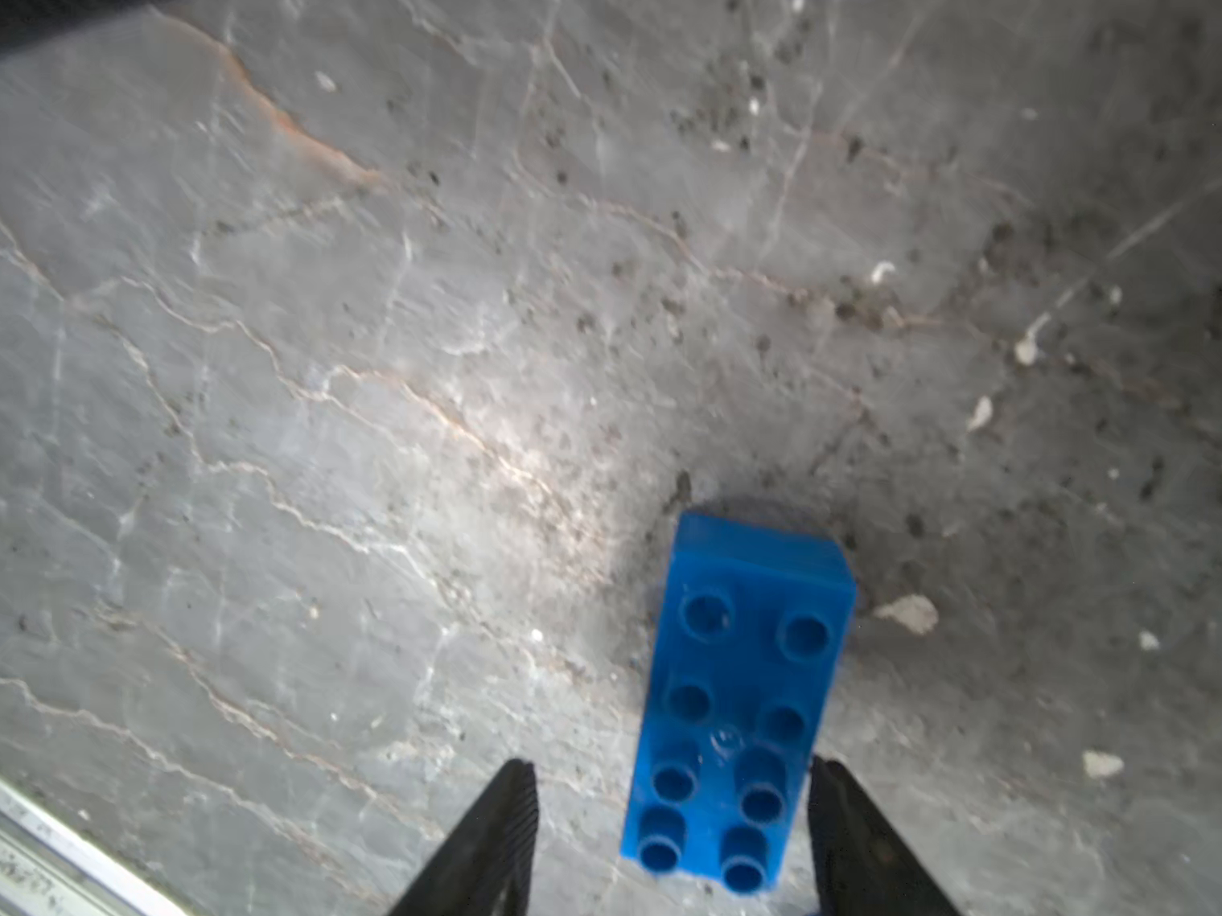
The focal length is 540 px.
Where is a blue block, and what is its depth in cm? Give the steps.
Pixel: (759, 586)
Edge pixels: (649, 689), (818, 723)
Apparent span = sqrt((818 - 649)^2 + (723 - 689)^2) = 172 px
Real span: about 3.0 cm
Depth = focal length * real span / apparent span = 540 * 3.0 / 172 = 9.4 cm
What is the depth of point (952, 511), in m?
0.102
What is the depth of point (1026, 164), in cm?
8.7
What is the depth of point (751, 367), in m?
0.099
